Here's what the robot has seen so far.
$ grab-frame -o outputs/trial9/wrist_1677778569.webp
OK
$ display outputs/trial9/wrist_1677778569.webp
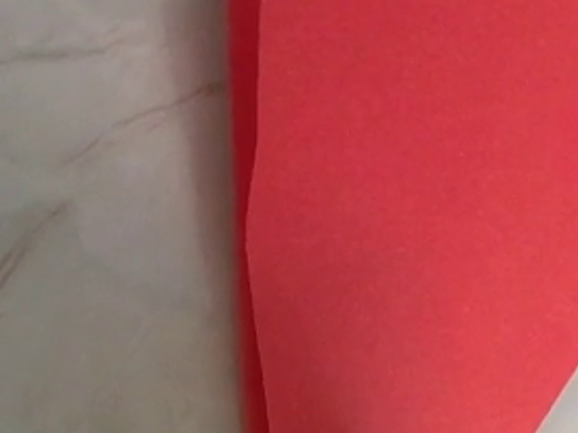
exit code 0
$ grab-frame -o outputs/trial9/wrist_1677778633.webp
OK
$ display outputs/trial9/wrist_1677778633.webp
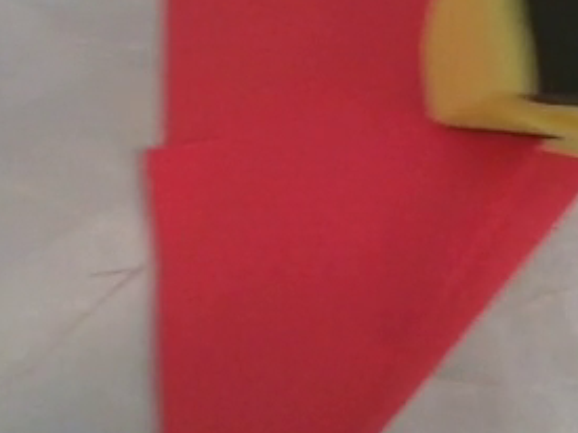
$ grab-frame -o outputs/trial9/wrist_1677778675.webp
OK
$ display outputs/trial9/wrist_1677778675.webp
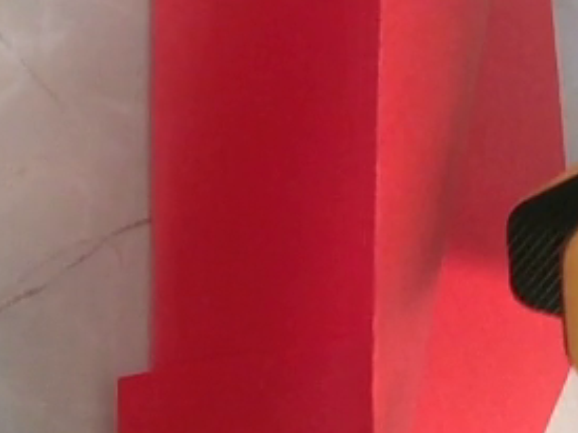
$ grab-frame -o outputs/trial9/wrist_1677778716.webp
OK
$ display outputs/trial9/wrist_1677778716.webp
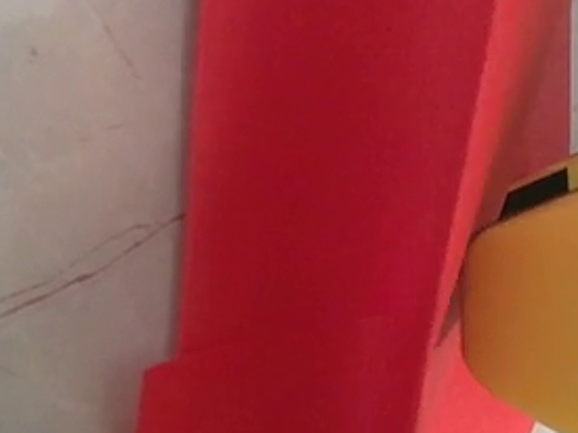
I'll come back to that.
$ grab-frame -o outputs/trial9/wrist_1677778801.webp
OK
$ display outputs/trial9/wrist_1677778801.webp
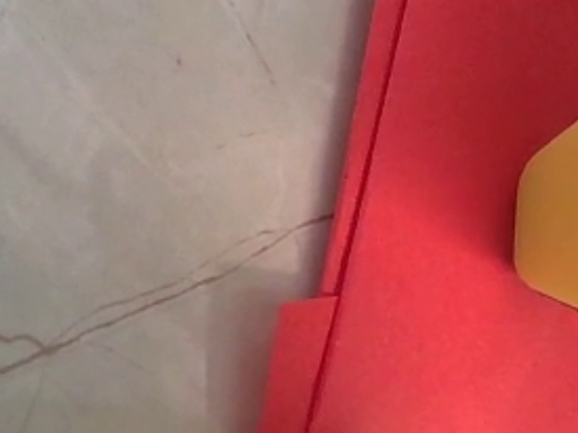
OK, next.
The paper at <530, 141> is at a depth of 106 millimeters.
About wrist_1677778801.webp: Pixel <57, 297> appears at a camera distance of 74 millimeters.
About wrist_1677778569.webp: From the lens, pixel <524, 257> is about 94 millimeters away.
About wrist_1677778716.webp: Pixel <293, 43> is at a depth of 96 millimeters.
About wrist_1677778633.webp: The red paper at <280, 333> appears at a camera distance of 157 millimeters.
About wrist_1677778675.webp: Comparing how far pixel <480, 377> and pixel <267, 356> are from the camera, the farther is pixel <480, 377>.
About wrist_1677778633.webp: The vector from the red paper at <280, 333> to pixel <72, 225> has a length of 44 millimeters.
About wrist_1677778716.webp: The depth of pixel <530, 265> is 76 millimeters.
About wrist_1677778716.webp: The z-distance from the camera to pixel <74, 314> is 80 millimeters.
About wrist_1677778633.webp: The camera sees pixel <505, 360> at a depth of 165 millimeters.
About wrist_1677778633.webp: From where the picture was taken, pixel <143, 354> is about 153 millimeters away.
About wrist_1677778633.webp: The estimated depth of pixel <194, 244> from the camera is 161 millimeters.
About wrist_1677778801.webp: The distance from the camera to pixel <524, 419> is 110 millimeters.
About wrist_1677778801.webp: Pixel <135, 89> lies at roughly 78 millimeters from the camera.
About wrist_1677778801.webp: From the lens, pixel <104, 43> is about 76 millimeters away.
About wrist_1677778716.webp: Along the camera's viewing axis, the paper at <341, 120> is 99 millimeters out.
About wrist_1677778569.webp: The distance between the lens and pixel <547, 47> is 89 millimeters.
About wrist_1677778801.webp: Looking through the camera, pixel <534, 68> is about 105 millimeters away.
